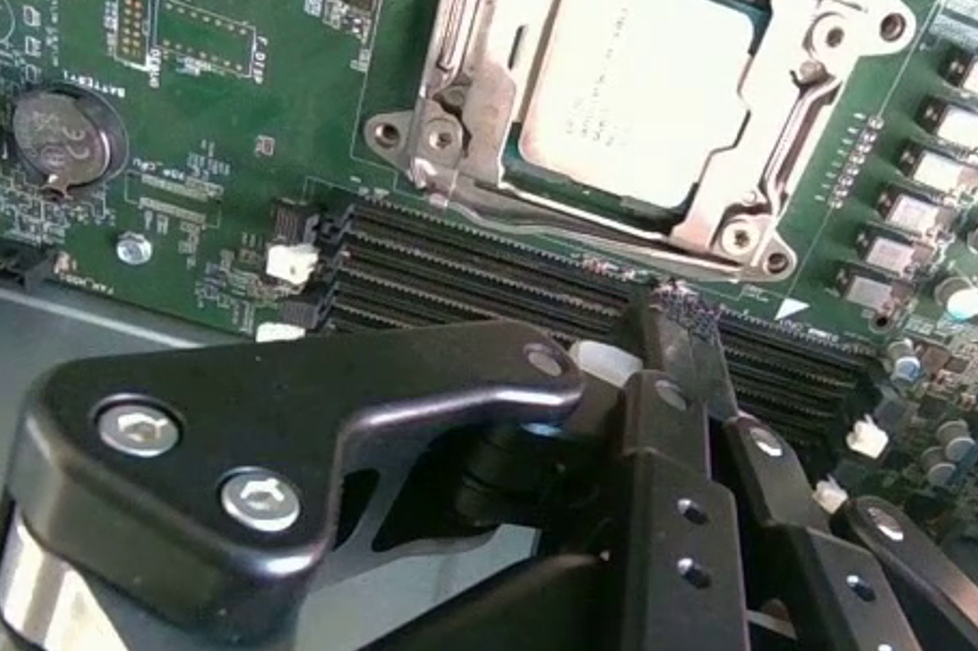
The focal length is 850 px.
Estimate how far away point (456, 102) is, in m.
0.18
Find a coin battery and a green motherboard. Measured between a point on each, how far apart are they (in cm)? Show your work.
Coin battery: at (61, 134), depth ≈ 18.2 cm
Green motherboard: at (235, 76), depth ≈ 18.1 cm
Gap in the image plane ≈ 4.0 cm
Depth gap = 18.2 − 18.1 = 0.1 cm
Total distance = √(gap in the image plane² + depth gap²) = √(4.0² + 0.1²) = 4.0 cm
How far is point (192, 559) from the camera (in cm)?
6.6
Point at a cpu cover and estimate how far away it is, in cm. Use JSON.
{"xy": [764, 235], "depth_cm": 19.4}
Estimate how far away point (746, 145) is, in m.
0.18
